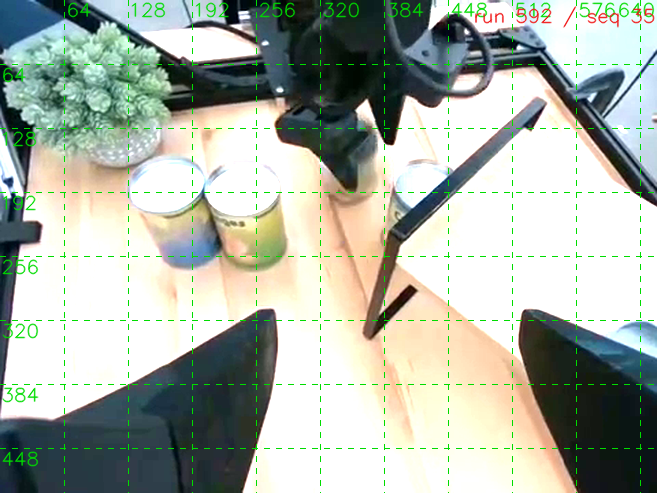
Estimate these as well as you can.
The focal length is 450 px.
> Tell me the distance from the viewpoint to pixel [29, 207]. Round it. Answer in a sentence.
It's roughly 51 cm from the lens.
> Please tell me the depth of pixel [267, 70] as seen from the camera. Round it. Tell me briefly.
About 62 cm from the camera.
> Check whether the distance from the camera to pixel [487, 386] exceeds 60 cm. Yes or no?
no
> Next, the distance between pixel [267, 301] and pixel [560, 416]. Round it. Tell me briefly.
Best guess: 39 cm.
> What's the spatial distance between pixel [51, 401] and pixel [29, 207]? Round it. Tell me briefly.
Just about 23 cm.
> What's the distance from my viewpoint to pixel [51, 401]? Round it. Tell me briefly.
Maybe 40 cm.
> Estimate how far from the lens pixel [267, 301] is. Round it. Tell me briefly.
Roughly 46 cm from the viewpoint.
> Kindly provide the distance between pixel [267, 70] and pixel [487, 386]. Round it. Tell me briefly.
Roughly 49 cm in a straight line.
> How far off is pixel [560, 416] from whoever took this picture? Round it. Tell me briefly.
Around 9 cm.
